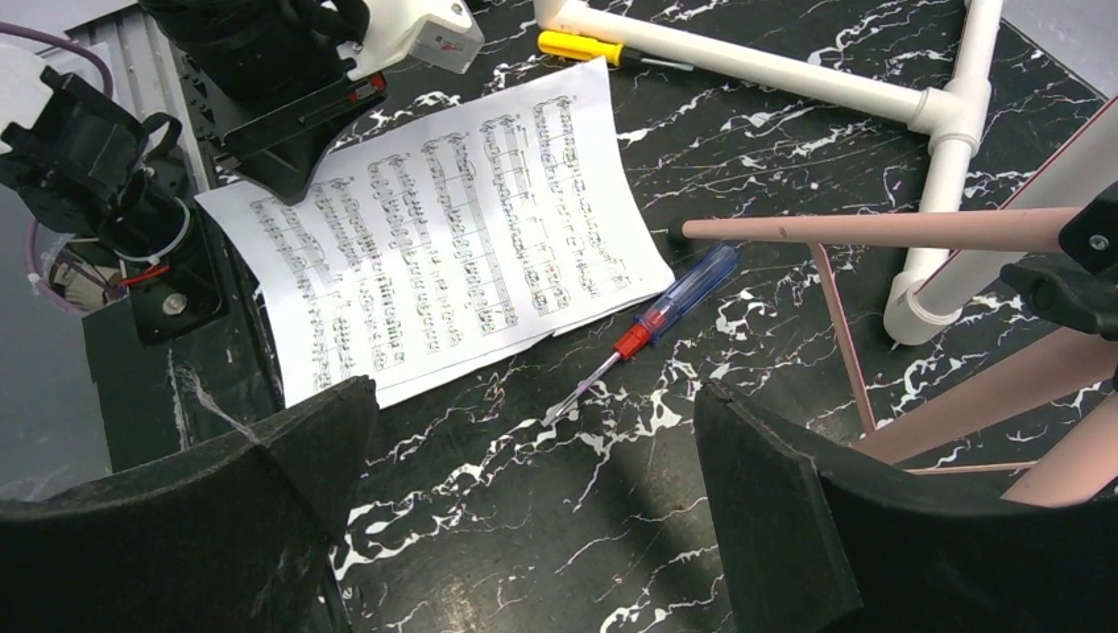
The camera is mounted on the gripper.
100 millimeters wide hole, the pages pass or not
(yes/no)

no

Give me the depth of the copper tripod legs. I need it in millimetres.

roughly 247 millimeters

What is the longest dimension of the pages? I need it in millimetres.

roughly 304 millimeters

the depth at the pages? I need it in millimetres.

roughly 461 millimeters

